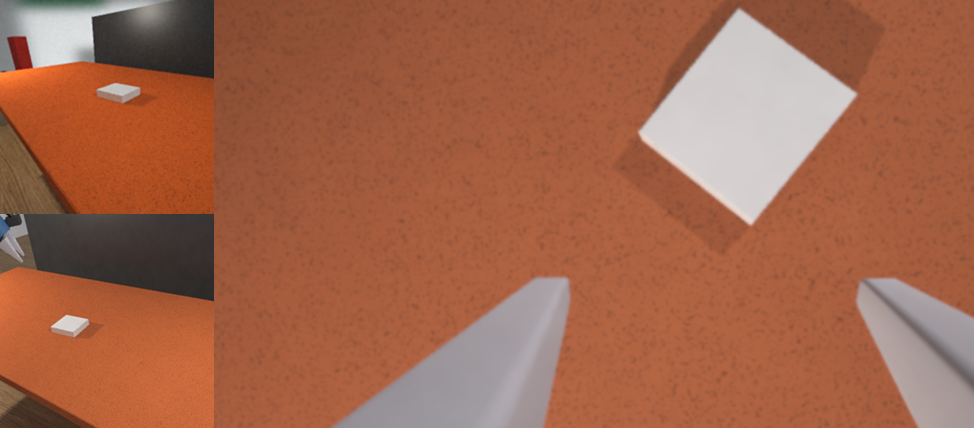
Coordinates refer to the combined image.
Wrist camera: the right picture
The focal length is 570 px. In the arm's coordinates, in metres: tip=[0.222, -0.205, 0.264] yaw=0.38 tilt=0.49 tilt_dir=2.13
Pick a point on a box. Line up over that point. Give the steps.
Box: at (746, 115)
Spot straight below the gripper: (709, 281)
Offset right in the image ≈ 0.022 m
Offset up in the image ≈ 0.096 m
Image right, in the arm's axes = (cos(yaw), sin(yaw)) = (cos(0.38), sin(0.38)) = (0.929, 0.371)
Image up, in the arm's axes = (-sin(yaw), cos(yaw)) = (-0.371, 0.929)
Move = offset right * image right + offset up * image up = 0.022 * (0.929, 0.371) + 0.096 * (-0.371, 0.929) = (-0.015, 0.097) m
Target = tip + move = (0.222, -0.205) + (-0.015, 0.097) = (0.207, -0.108) m
Distance to move = sqrt((-0.015)^2 + 0.097^2) = 0.098 m
Lined up before moving (within 0.02 m)? 0.098 >= 0.02, so no
